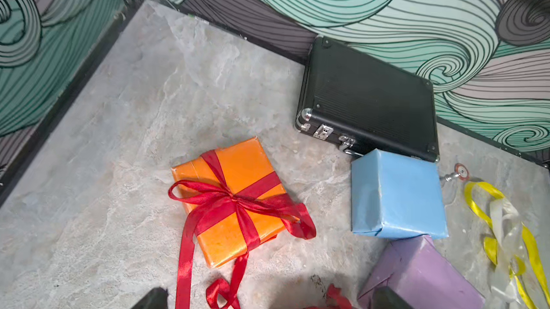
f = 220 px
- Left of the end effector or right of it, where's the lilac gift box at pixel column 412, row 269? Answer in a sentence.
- In this image, the lilac gift box at pixel column 412, row 269 sits on the gripper's right.
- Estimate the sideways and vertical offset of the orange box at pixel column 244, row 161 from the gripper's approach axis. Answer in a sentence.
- The sideways and vertical offset from the gripper's axis to the orange box at pixel column 244, row 161 is 3.7 centimetres to the left and 4.7 centimetres down.
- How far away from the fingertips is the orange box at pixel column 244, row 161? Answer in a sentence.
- The distance separating the orange box at pixel column 244, row 161 from the fingertips is 23.9 centimetres.
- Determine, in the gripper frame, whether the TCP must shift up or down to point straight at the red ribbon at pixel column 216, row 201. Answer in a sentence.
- For pointing at the red ribbon at pixel column 216, row 201, the required vertical shift in the end effector's frame is down.
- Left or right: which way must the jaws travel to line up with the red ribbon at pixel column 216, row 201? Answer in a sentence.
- The red ribbon at pixel column 216, row 201 lies to the gripper's left.
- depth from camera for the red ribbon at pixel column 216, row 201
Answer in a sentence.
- From the viewpoint of this photo, the red ribbon at pixel column 216, row 201 is 28.8 centimetres away.
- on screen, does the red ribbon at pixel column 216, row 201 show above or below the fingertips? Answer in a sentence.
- In the photo, the red ribbon at pixel column 216, row 201 is above the fingertips.
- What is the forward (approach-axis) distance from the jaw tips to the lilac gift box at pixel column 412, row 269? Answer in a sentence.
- The lilac gift box at pixel column 412, row 269 lies ahead of the gripper tips, along the gripper axis, by 16.9 centimetres.
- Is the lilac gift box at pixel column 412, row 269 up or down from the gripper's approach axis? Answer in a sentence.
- To aim directly at the lilac gift box at pixel column 412, row 269, the end effector must shift, in its own frame, down.
